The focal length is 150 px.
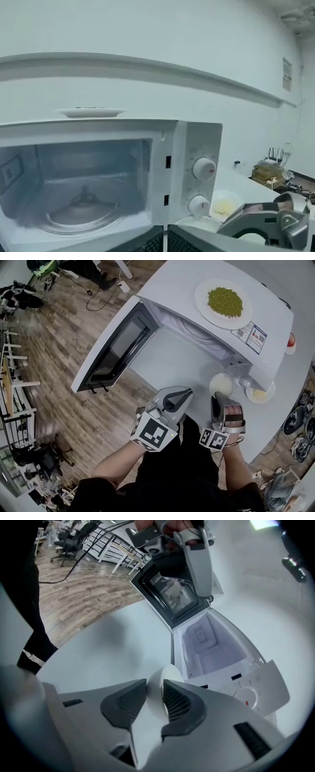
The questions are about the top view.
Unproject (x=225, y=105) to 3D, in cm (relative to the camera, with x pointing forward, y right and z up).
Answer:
(175.7, 82.9, 27.0)

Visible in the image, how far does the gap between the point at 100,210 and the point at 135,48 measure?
123.5cm

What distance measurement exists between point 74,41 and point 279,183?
124.31 inches

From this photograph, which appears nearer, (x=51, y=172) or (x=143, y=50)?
(x=51, y=172)

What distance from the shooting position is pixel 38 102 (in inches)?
42.34

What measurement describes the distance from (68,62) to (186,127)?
51.58 inches

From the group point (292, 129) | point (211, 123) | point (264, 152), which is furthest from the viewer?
point (292, 129)

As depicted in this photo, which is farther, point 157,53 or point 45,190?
point 157,53

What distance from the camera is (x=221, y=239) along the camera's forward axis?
6.5cm

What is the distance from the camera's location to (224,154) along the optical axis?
5.982 feet

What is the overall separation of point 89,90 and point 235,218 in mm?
1327

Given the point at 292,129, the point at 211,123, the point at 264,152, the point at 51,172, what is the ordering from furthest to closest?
1. the point at 292,129
2. the point at 264,152
3. the point at 51,172
4. the point at 211,123

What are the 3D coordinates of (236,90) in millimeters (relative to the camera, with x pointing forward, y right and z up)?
(1810, 1008, 485)

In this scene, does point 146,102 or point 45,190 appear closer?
point 45,190

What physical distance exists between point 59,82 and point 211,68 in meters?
1.42

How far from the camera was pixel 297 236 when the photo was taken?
0.09 m

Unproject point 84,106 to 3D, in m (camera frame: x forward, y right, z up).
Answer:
(1.221, -0.610, 0.174)

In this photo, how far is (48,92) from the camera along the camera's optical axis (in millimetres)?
1102

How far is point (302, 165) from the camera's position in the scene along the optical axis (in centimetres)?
226.6

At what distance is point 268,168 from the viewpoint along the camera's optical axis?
1955 mm

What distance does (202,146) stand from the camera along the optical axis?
241mm

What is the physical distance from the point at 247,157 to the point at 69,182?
234.7 cm

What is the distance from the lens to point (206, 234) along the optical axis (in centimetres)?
7.3
